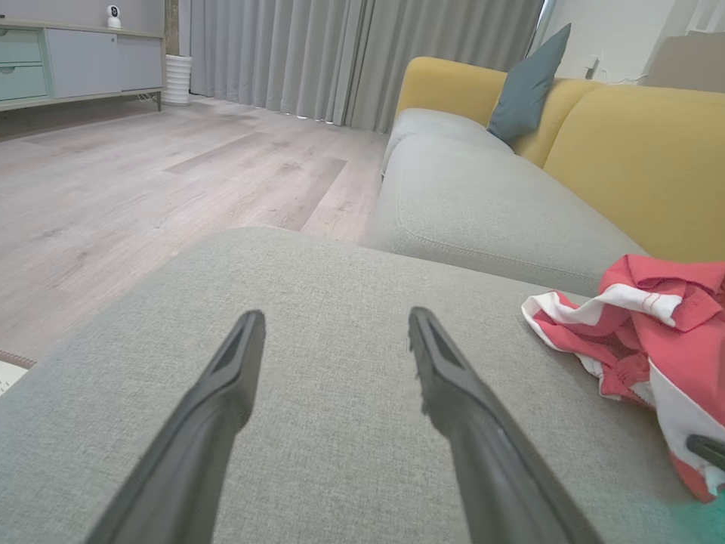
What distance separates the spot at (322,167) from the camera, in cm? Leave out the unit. 216.9
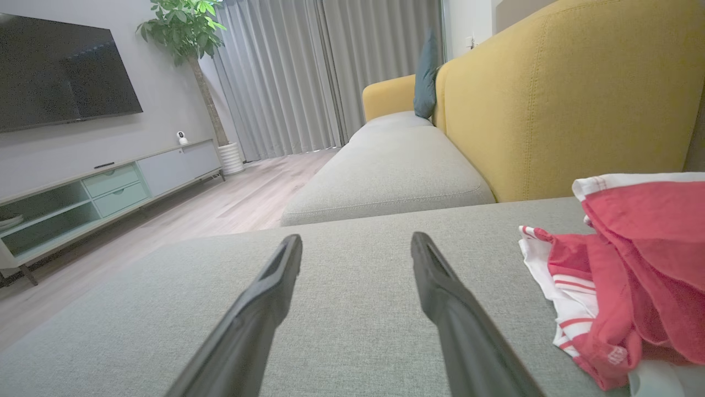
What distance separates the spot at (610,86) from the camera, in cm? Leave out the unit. 42.8
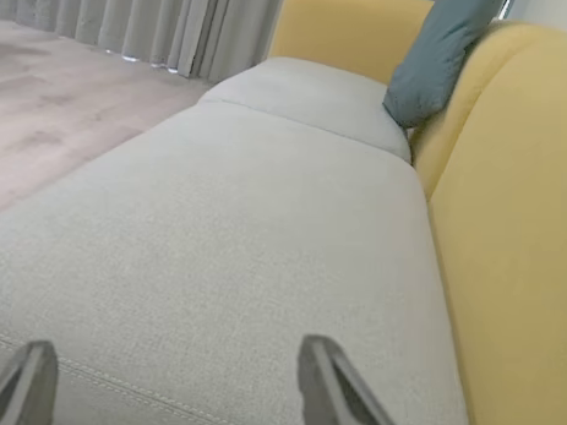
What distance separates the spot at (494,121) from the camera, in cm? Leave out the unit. 114.1
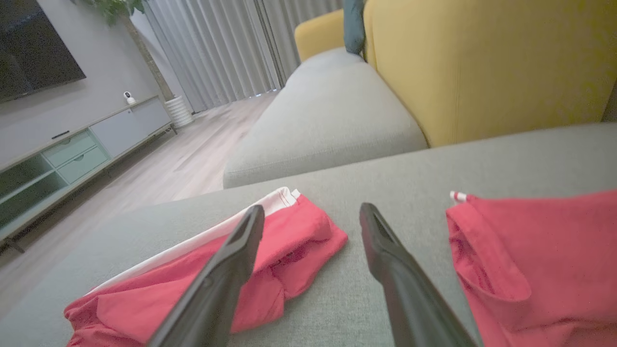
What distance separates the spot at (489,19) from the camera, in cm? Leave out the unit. 35.9
